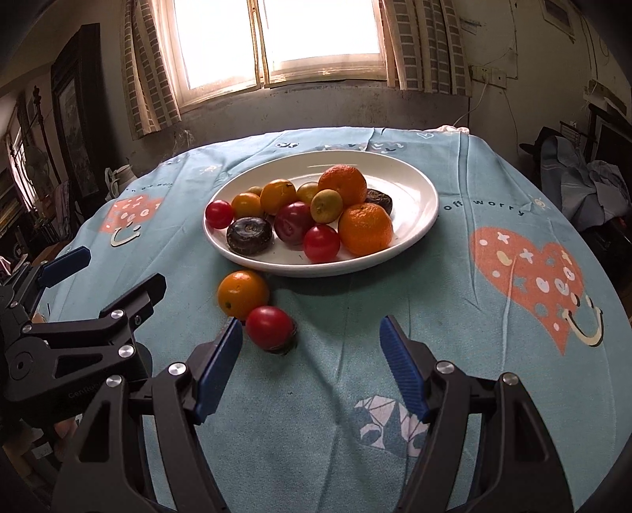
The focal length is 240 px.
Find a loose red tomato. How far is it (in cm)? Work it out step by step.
Pixel: (269, 327)
Edge pixels: (255, 345), (287, 313)
Apparent size = sqrt((287 - 255)**2 + (345 - 313)**2) = 45 px
True size ~ 2.9 cm
Depth = focal length * true size / apparent size = 240 * 2.9 / 45 = 15.5 cm
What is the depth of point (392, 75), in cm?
69.4
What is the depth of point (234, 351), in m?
0.104
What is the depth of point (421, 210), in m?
0.225
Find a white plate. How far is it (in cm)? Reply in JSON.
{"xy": [418, 193], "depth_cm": 24.8}
